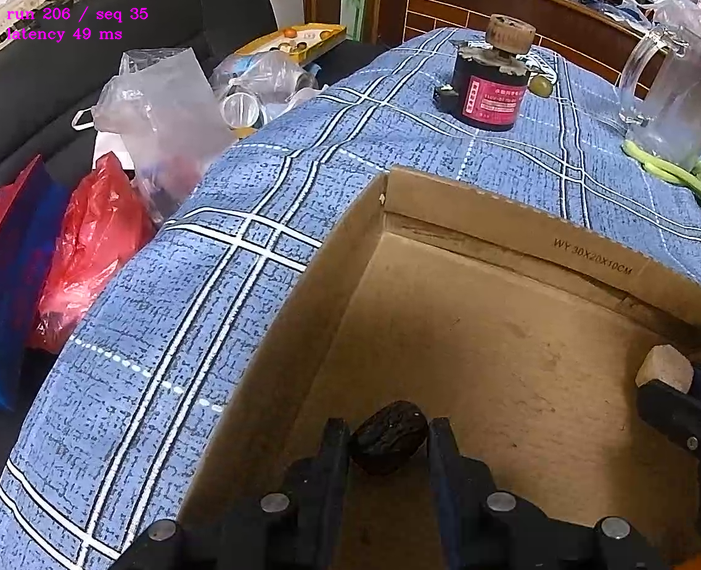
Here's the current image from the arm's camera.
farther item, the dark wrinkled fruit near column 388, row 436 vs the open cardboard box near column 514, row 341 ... The open cardboard box.
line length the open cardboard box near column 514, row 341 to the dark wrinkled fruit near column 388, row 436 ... 7.4 cm.
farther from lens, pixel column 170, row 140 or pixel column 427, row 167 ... Pixel column 170, row 140.
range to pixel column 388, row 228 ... 18.2 cm.
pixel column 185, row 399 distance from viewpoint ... 12.8 cm.
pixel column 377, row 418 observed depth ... 11.6 cm.
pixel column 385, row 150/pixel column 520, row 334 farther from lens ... Pixel column 385, row 150.
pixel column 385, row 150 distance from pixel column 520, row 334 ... 13.0 cm.
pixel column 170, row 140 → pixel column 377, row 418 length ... 52.7 cm.
